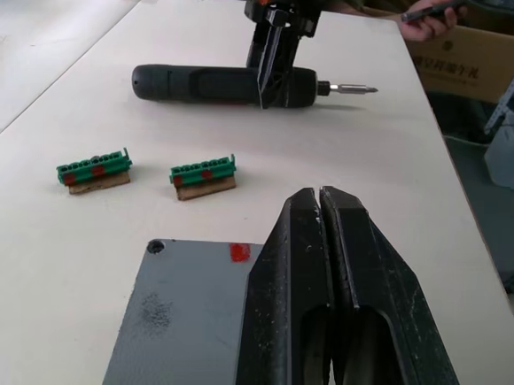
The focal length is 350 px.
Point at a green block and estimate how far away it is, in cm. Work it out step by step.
Location: (198, 173)
Edges: (170, 178), (234, 165)
Span in pixels = √((234 − 170)² + (178 − 165)²) = 65 px
Real span ≈ 4.8 cm
Depth = focal length × real span / span in pixels = 350 × 4.8 / 65 = 25.8 cm
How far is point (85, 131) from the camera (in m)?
0.302
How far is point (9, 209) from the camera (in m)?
0.238
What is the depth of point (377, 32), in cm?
51.7
